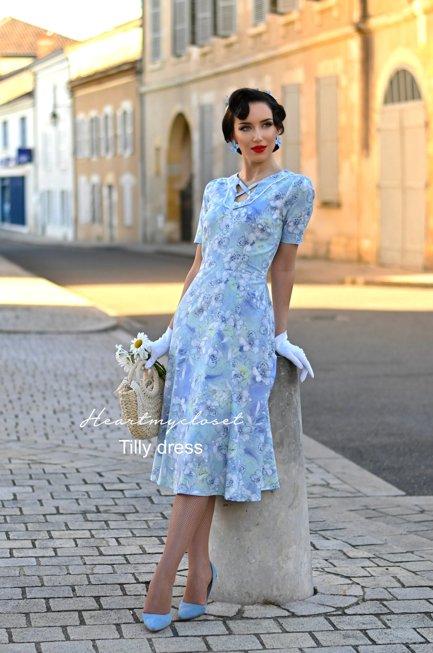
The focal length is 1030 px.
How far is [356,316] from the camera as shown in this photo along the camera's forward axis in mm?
13594

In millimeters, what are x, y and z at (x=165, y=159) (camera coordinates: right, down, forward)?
(-1773, -5789, 35625)

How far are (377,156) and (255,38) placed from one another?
761cm

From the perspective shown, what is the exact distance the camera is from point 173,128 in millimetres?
35250

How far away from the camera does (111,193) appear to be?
1619 inches

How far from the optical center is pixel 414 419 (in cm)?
727

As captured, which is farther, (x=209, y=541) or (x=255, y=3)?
(x=255, y=3)

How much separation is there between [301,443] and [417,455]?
2839 mm

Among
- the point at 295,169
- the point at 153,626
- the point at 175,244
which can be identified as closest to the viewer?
the point at 153,626

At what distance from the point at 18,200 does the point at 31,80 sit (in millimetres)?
6964

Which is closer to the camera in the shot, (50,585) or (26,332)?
(50,585)

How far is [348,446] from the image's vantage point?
6.48 meters

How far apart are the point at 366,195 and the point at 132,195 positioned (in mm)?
16782

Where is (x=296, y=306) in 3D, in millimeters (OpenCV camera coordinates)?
(1146, -281, 14781)

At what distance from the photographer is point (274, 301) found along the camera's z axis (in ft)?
11.6

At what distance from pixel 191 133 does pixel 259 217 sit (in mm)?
30444

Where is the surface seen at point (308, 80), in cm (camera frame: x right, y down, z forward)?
(227, -606, 2536)

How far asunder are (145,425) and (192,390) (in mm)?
206

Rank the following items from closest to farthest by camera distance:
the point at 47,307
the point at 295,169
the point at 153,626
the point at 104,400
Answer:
the point at 153,626
the point at 104,400
the point at 47,307
the point at 295,169

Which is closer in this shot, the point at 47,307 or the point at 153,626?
the point at 153,626

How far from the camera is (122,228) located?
3959cm

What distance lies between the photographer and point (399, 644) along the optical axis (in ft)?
10.5

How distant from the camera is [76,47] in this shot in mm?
45094
